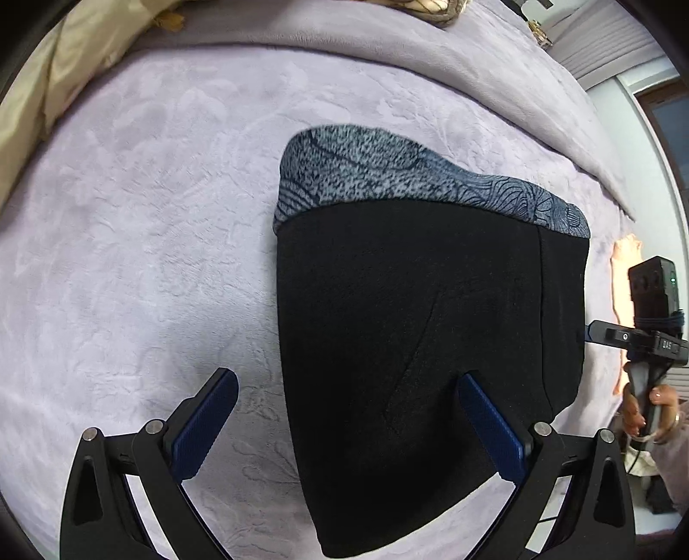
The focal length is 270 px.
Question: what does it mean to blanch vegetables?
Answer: boil briefly, then chill in ice water

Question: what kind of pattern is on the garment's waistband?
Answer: wavy lines and speckles

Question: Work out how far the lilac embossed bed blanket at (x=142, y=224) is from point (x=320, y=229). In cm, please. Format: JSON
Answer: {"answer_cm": 11}

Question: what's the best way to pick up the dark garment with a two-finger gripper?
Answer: pinch a fold of fabric gently

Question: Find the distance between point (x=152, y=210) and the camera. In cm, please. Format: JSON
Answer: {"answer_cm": 12}

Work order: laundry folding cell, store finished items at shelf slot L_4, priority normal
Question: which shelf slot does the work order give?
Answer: L_4

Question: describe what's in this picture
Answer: A gripper with blue pads is over a folded black garment on a pale lilac bedspread, while a hand at the right holds another gripper-like device.

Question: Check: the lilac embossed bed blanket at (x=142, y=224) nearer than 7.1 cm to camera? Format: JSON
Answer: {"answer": false}

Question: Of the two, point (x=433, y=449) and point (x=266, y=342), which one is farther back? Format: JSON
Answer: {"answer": "point (x=266, y=342)"}

